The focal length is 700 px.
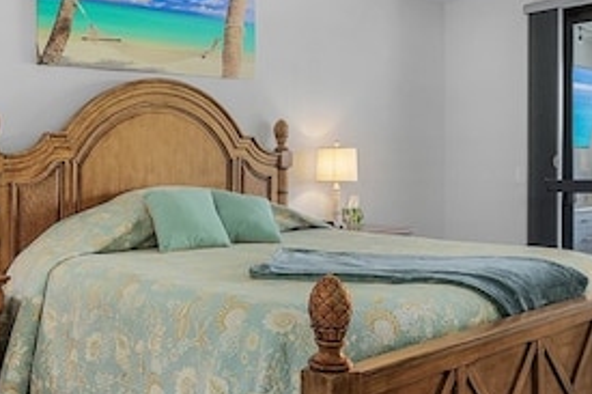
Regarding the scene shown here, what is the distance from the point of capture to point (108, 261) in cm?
299

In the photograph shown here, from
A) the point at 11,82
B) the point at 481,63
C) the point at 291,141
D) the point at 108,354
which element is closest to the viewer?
the point at 108,354

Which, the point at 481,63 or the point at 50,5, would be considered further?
the point at 481,63

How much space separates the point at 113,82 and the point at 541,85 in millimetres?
3401

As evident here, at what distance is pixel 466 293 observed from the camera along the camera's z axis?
93.5 inches

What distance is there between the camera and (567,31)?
18.8 feet

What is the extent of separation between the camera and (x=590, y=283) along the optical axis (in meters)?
3.02

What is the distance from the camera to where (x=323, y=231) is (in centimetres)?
430

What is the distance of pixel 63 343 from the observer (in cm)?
283

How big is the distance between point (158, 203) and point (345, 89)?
2345 mm

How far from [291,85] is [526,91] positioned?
6.60ft

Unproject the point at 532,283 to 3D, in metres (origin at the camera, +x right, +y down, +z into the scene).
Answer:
(0.82, 0.30, 2.59)

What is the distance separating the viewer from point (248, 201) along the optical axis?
12.9 ft

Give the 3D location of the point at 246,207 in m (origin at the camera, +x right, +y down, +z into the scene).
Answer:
(-0.29, 0.06, 3.89)

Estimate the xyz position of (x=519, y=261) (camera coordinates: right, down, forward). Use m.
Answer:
(0.86, 0.25, 2.88)

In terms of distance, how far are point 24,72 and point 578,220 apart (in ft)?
14.1

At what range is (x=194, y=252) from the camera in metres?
3.28

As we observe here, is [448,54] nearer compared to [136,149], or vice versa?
[136,149]

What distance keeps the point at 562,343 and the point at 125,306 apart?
5.10ft

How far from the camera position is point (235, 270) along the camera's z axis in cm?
277

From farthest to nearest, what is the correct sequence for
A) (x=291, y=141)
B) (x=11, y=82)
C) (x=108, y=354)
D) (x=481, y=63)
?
(x=481, y=63) → (x=291, y=141) → (x=11, y=82) → (x=108, y=354)

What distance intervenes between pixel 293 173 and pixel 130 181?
4.63ft

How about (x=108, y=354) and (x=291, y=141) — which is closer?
(x=108, y=354)
